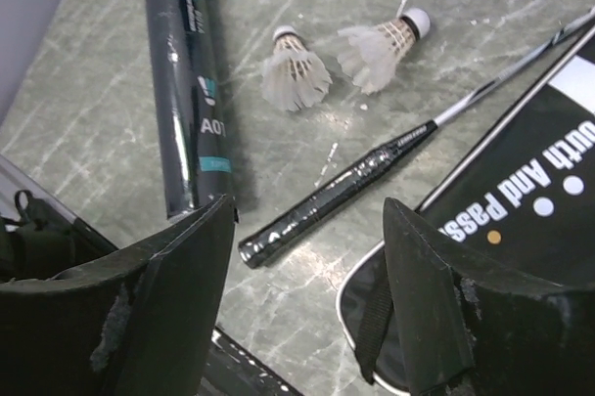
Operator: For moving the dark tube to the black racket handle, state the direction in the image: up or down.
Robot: down
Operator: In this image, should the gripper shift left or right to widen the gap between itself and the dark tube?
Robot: right
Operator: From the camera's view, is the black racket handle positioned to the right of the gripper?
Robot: no
